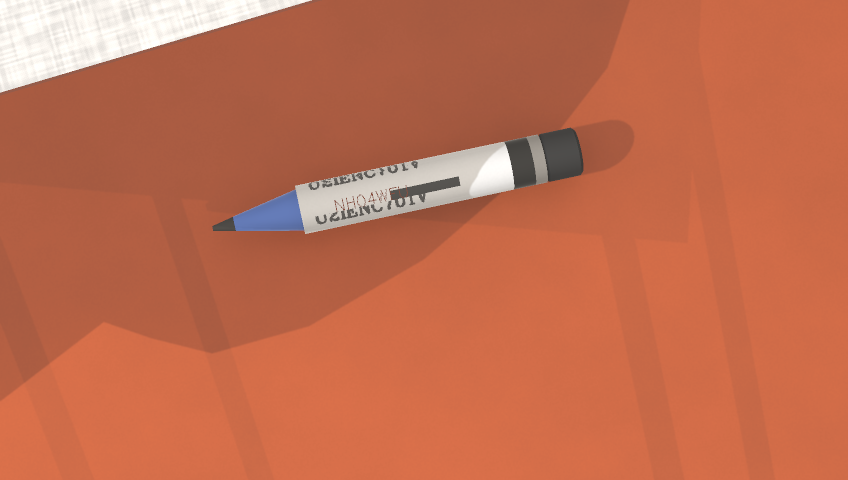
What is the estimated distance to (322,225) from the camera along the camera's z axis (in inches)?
25.35

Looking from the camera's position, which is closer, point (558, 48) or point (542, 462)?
point (542, 462)

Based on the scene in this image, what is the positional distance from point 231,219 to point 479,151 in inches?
3.48

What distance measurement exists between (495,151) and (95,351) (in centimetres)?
15.3

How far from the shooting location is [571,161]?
646 millimetres

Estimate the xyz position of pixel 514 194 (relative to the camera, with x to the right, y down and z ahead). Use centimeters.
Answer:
(3.2, -1.6, 65.9)

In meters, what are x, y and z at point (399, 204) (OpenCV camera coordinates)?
(-0.008, -0.012, 0.644)

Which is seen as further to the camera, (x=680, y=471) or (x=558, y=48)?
(x=558, y=48)

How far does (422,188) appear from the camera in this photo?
2.109 feet

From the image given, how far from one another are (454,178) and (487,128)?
0.103 ft

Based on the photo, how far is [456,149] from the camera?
664 millimetres

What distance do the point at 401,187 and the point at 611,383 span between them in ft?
0.321

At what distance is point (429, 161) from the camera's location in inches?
25.45

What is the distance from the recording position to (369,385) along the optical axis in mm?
640

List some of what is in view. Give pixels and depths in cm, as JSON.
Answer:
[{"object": "marker", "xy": [417, 185], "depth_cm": 64.2}]

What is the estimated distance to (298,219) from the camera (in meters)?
0.642

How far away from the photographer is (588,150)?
0.663m
